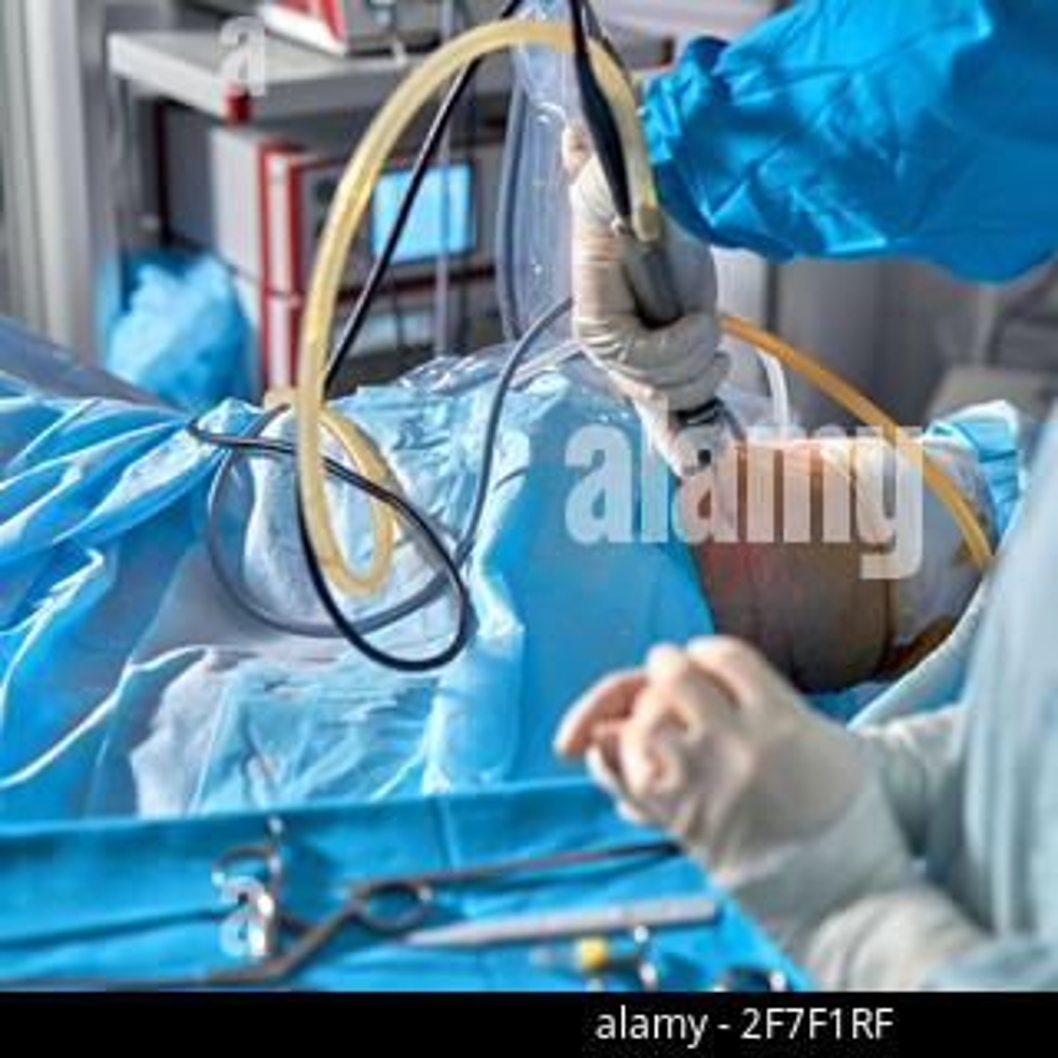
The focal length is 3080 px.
Check whether the width of the white surgical glove at <768, 811> is under 0.6 feet. (yes/no)
Yes
What's the camera depth reading for the white surgical glove at <768, 811> (feet)?
5 feet
